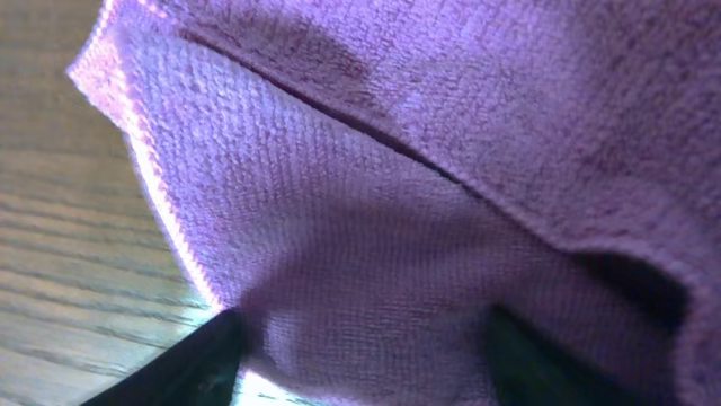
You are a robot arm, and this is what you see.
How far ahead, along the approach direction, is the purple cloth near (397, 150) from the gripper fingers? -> 2.3 cm
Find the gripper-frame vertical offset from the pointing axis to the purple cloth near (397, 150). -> 4.3 cm up
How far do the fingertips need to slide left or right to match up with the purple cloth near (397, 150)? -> 1.1 cm right
